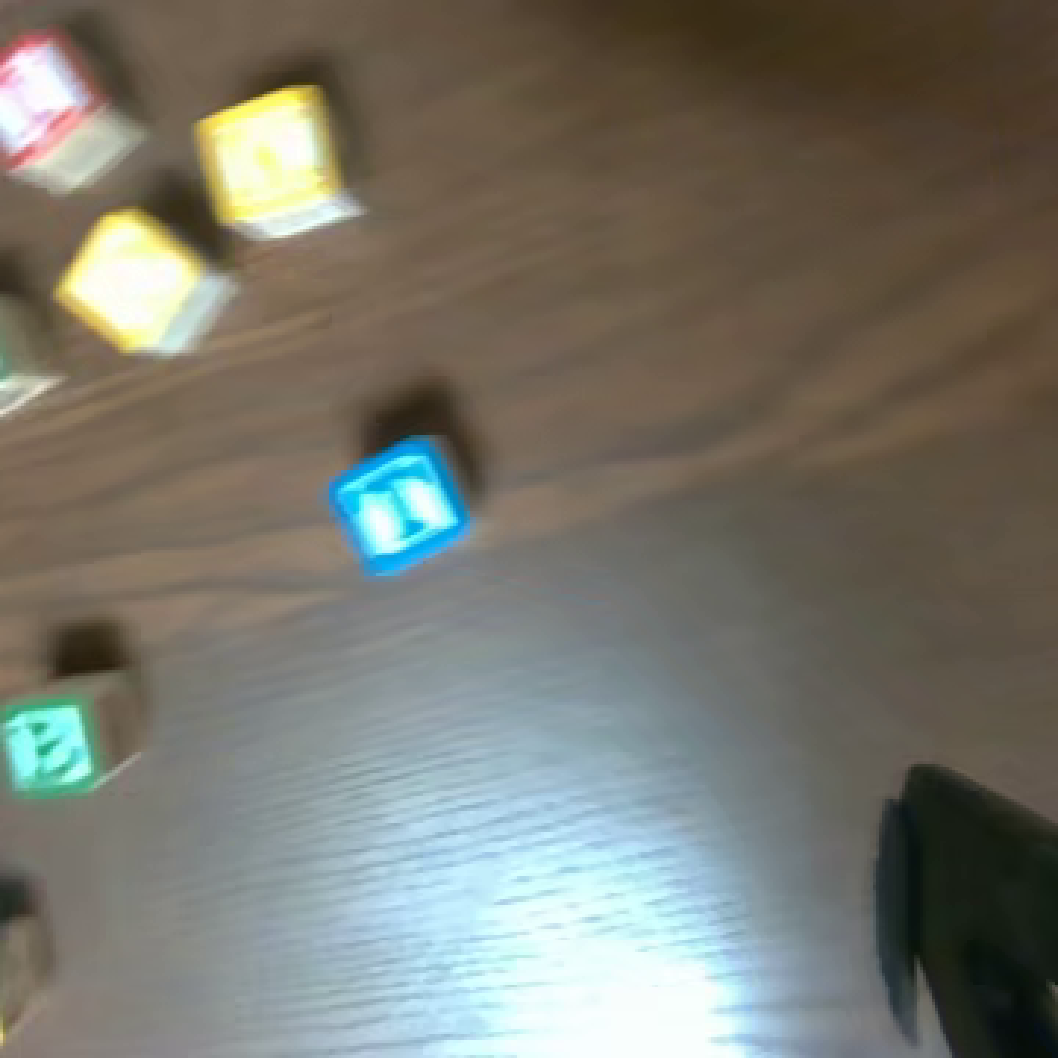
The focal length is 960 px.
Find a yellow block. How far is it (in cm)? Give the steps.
Location: (268, 160)
Edge pixels: (208, 173), (330, 139)
Size in pixels = sqrt((330 - 208)^2 + (173 - 139)^2) = 127 px
True size ≈ 3.6 cm
Depth = focal length * true size / size in pixels = 960 * 3.6 / 127 = 27.2 cm
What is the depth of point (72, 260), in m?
0.31
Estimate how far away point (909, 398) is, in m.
0.27
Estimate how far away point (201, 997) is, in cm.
32.9
